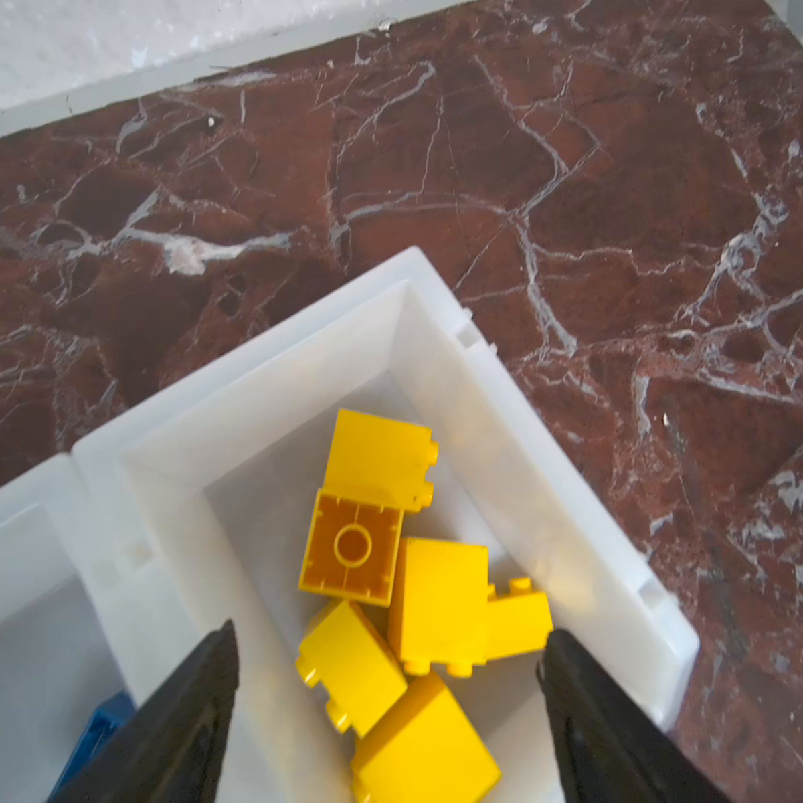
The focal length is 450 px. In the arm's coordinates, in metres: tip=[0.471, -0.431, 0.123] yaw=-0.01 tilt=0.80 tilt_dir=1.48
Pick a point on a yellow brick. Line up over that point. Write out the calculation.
Yellow brick: at (438, 623)
Going straight down, the gripper lands at: (370, 626)
Error right in the image ≈ 0.025 m
Error up in the image ≈ -0.001 m
Image right, in the arm's axes = (cos(yaw), sin(yaw)) = (cos(-0.01), sin(-0.01)) = (1.000, -0.010)
Image up, in the arm's axes = (-sin(yaw), cos(yaw)) = (0.010, 1.000)
Move = error right * image right + error up * image up = 0.025 * (1.000, -0.010) + (-0.001) * (0.010, 1.000) = (0.025, -0.001) m
Target = tip + move = (0.471, -0.431) + (0.025, -0.001) = (0.496, -0.432) m
Length of the move = sqrt(0.025^2 + (-0.001)^2) = 0.025 m
Lined up already (within 0.02 m)? 0.025 >= 0.02, so no
